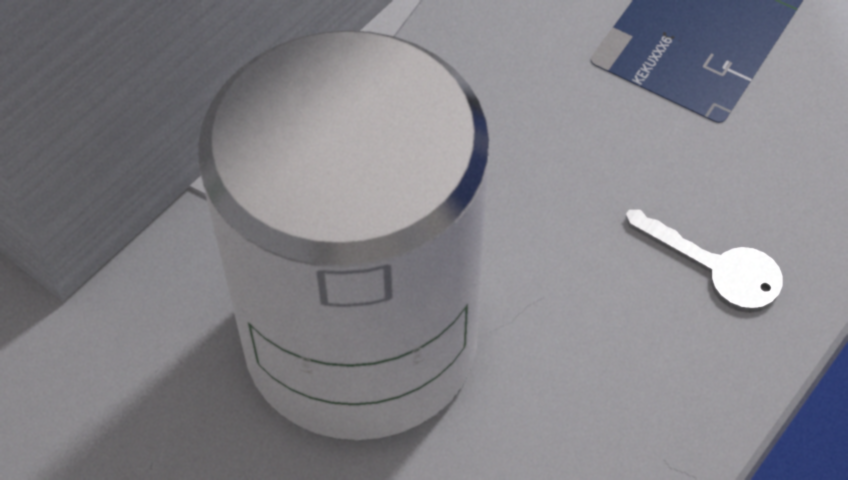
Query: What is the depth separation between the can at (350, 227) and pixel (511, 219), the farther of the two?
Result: 5.2 in
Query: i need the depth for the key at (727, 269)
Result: 17.7 in
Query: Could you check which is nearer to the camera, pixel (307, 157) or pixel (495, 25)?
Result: pixel (307, 157)
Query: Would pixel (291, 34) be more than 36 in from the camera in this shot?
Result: no
